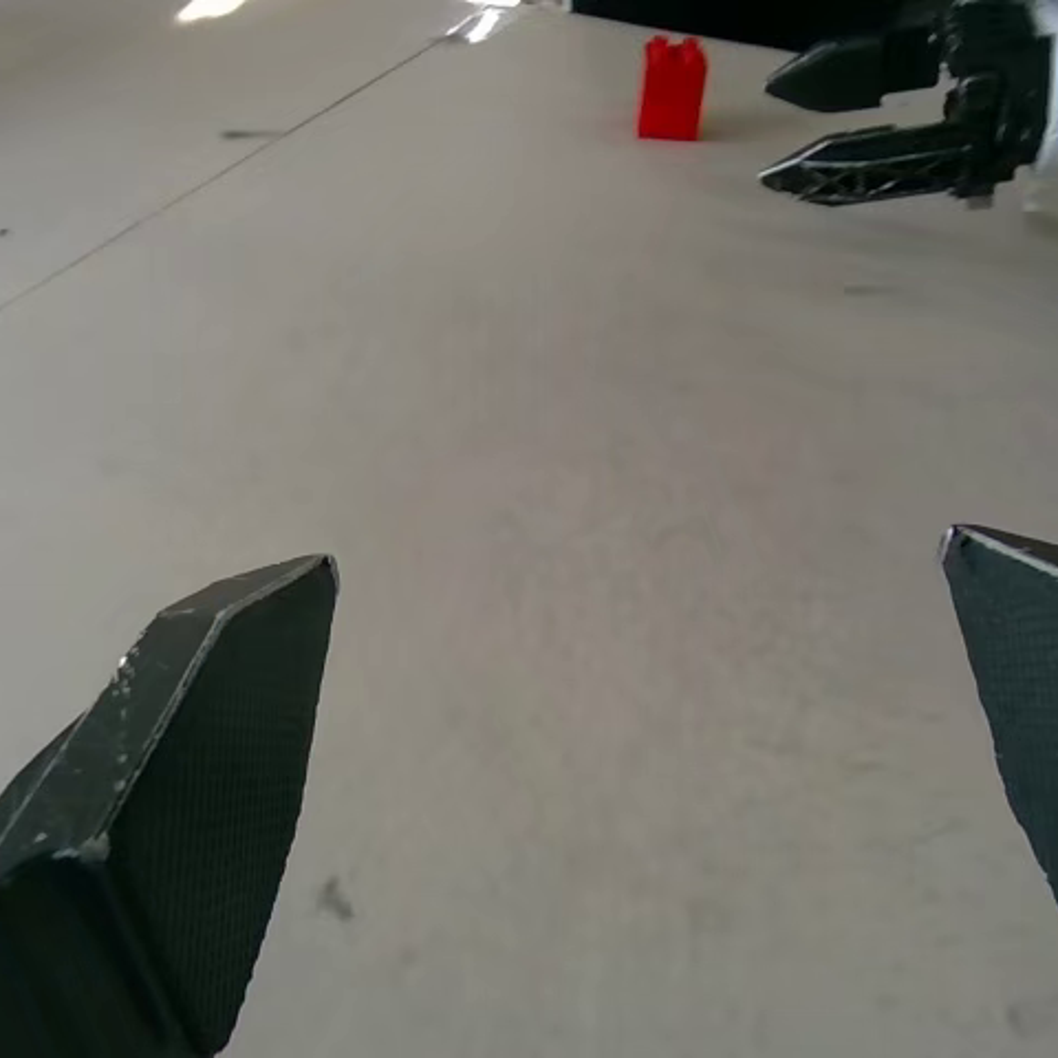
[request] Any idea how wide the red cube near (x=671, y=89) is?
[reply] A gripper closing on the red cube near (x=671, y=89) needs an opening of about 3.1 cm.
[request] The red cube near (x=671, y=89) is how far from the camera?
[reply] In camera coordinates, the red cube near (x=671, y=89) has a depth of 40.1 cm.
